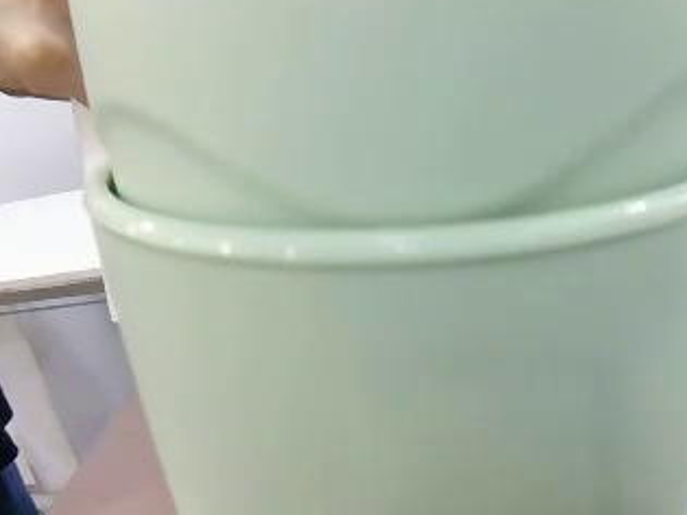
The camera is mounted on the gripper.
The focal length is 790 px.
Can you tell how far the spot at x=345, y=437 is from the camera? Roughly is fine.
7cm, roughly.
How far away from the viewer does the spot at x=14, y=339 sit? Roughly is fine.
Approximately 203cm.
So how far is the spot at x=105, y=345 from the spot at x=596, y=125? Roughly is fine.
The distance is about 254cm.
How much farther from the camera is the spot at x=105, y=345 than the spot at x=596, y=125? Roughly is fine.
By about 240cm.
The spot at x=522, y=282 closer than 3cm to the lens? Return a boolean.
false
